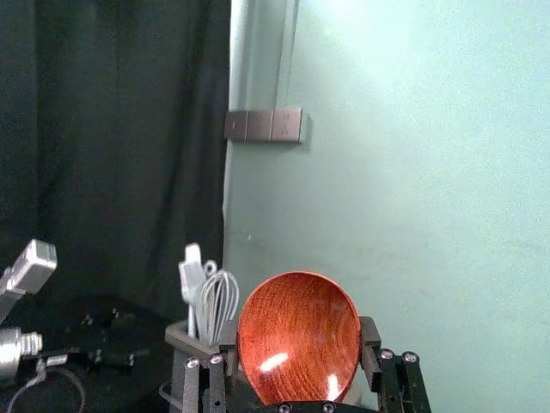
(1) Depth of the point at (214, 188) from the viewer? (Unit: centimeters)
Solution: About 105.0 cm.
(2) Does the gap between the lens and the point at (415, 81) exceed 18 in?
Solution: yep
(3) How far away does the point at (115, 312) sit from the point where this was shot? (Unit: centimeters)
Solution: 51.9 cm or so.
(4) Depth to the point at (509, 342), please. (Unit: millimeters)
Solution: It's 706 mm away.
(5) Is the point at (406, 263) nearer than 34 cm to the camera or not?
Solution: nope
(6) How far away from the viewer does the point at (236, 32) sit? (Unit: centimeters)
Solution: I'd estimate 105.4 cm.
